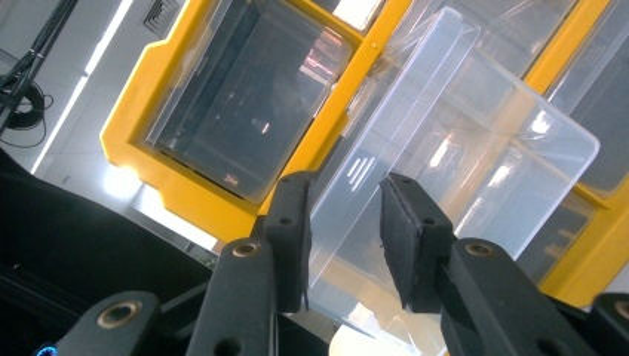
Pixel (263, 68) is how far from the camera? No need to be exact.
approx. 8 inches
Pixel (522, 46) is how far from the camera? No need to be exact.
approx. 8 inches
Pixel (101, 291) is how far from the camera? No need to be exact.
approx. 43 inches
